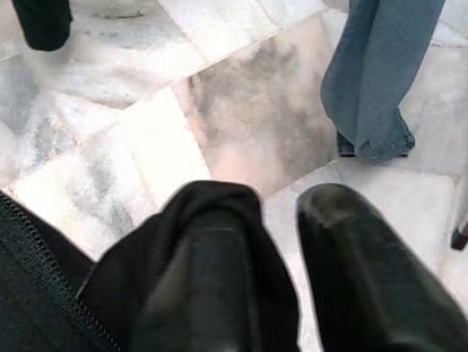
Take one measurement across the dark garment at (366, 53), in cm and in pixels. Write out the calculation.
Actual size ≈ 9.4 cm
Endpoints: (337, 47), (418, 66)
Apparent size = sqrt((418 - 337)^2 + (66 - 47)^2) = 83 px
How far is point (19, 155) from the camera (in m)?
0.831
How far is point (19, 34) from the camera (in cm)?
89.7
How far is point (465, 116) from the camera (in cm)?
85.0
